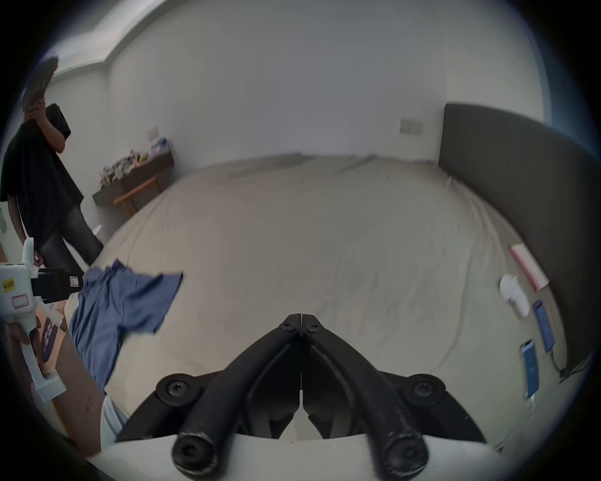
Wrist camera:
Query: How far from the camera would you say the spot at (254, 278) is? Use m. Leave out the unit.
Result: 0.383
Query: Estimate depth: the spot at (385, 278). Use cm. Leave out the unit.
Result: 35.0
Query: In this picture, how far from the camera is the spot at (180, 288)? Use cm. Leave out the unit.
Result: 37.0
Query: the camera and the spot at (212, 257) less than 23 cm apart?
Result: no
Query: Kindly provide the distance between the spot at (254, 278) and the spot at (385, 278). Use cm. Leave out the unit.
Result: 28.6
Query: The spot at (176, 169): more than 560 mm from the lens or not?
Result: yes
